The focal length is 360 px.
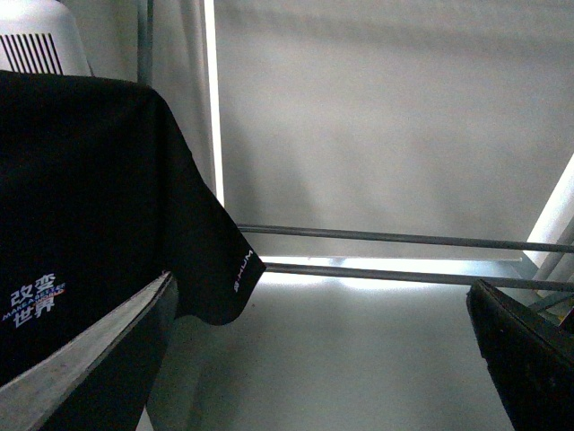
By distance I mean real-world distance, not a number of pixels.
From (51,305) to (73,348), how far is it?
1.459 ft

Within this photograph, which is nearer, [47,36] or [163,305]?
[163,305]

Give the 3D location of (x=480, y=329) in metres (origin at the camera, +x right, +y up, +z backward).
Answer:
(0.052, -0.029, -0.096)

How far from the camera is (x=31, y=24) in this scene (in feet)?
1.366

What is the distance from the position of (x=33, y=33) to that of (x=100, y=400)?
0.509m

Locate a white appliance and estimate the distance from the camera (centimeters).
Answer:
(36,36), 42.3 centimeters

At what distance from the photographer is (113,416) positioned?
72 millimetres

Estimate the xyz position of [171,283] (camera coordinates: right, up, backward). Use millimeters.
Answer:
(-32, -18, -100)

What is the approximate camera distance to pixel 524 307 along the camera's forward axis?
84 millimetres

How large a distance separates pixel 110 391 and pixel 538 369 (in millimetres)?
89

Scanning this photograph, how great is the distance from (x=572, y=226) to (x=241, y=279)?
4.214ft

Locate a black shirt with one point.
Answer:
(90, 225)

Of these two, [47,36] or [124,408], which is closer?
[124,408]

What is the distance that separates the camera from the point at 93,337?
7.2cm

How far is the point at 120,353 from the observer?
0.236ft

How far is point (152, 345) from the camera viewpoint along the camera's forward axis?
0.085m

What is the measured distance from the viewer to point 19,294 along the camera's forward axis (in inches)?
15.29

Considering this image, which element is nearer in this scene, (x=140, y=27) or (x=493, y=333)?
(x=493, y=333)

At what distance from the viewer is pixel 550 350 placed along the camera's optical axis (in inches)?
2.84
